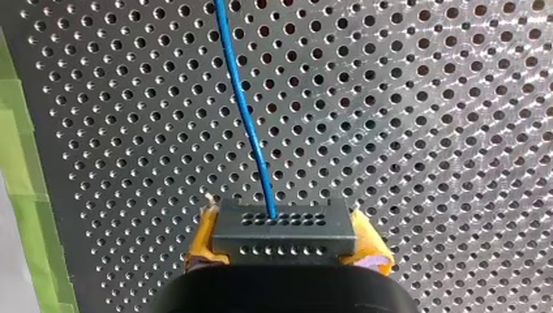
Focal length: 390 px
- Range to the spot at pixel (274, 170), in mm? Just the number.
= 346
- Judge whether the spot at pixel (532, 33) lies more than 100 millimetres away from the camera. (yes/no)
= Yes
- Of the two, the spot at pixel (468, 291) and the spot at pixel (360, 121), which one is farther back?
= spot at pixel (468, 291)
- How far is the spot at pixel (532, 257) from the spot at pixel (99, 97), in mm? Just the number.
= 408
- Find the distance between the spot at pixel (457, 269) and the camera. Measure in mm. Just the number.
= 367
- What's the camera depth reading for the spot at pixel (99, 97), in mm? Just the number.
= 334
- What's the as-the-crow-flies distance from the spot at pixel (468, 291) to the spot at pixel (532, 33), in mm? Just the number.
= 235
